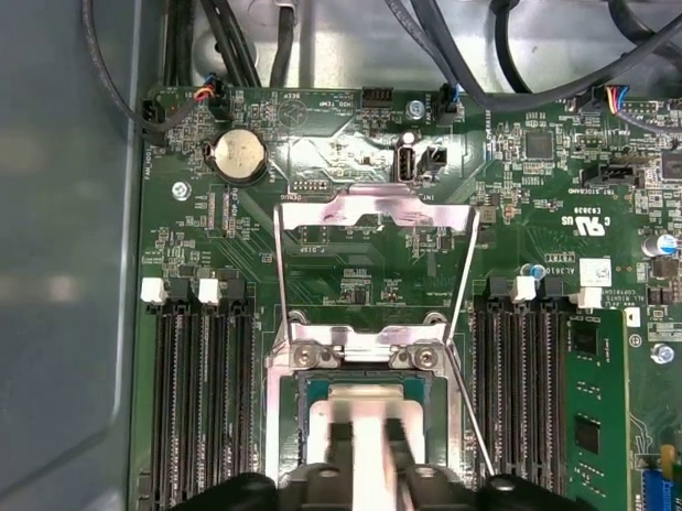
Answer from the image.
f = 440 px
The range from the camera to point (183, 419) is 17 cm.
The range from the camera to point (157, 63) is 19 cm.
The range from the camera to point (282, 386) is 17 cm.
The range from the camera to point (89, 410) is 14 cm.
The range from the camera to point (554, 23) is 20 cm.
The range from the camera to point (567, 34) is 20 cm.
